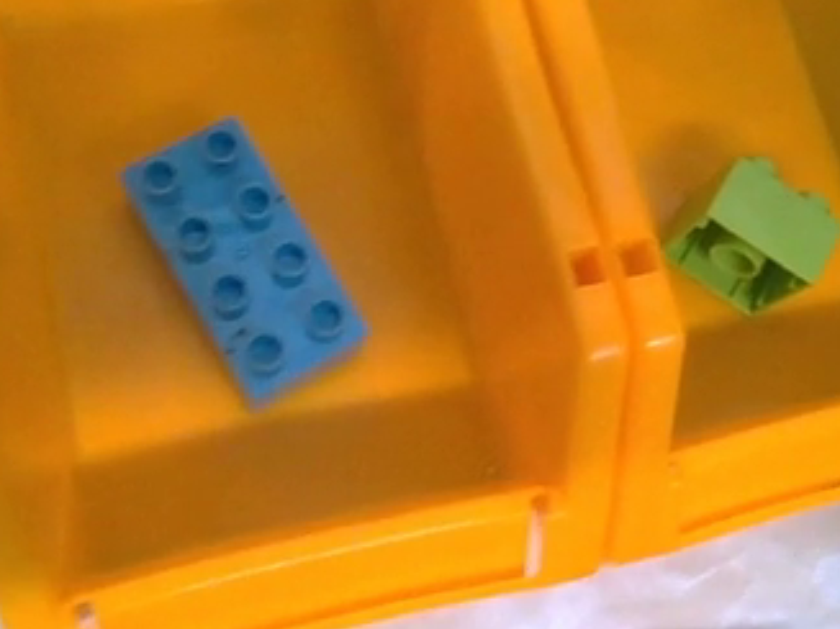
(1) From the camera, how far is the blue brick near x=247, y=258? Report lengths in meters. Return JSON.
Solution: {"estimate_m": 0.238}
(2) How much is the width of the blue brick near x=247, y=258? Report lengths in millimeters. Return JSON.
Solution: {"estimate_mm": 32}
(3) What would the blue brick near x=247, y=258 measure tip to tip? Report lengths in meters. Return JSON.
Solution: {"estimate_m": 0.065}
